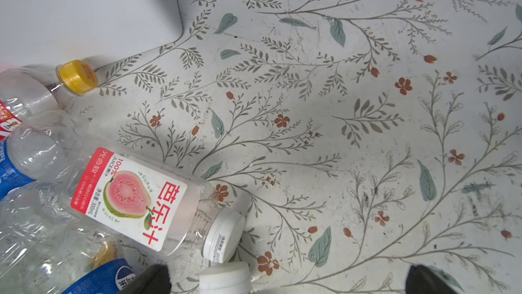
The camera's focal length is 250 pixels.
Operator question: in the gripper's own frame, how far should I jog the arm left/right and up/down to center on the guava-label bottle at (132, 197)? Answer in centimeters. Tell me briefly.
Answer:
It's 12.4 cm left and 4.2 cm down.
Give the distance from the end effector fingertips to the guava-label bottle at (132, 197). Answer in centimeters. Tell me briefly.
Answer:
Distance is 16.3 cm.
